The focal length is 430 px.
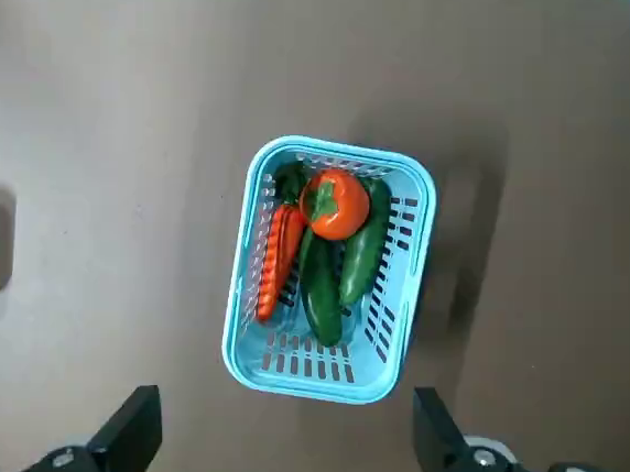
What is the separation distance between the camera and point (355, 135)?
0.585 meters

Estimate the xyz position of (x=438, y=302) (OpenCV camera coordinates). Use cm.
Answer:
(18.0, 9.6, 61.7)

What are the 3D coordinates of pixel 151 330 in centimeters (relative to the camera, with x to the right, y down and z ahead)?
(-23.5, 13.6, 60.8)

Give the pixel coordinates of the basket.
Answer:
(247,332)

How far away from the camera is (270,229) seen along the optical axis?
569mm

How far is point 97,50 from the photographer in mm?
560

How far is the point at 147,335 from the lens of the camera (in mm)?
608

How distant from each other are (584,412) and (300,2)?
2.385 feet

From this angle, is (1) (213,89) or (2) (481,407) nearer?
(1) (213,89)

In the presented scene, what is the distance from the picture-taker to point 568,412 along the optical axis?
25.41 inches

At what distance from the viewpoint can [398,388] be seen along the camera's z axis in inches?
24.84

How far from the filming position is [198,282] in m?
0.602

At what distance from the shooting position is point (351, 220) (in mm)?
520

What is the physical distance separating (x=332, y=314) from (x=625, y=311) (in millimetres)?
443

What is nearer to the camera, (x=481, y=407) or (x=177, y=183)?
(x=177, y=183)

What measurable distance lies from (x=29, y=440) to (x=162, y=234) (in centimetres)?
37.1

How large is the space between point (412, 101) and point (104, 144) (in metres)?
0.423
